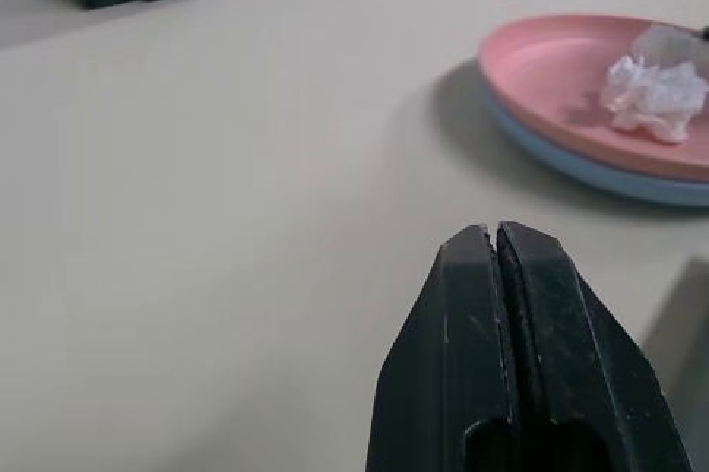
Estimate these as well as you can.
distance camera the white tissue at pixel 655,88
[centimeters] ~29.8 centimeters
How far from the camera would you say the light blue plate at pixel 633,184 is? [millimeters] ~263 millimeters
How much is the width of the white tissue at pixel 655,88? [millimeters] ~48 millimeters
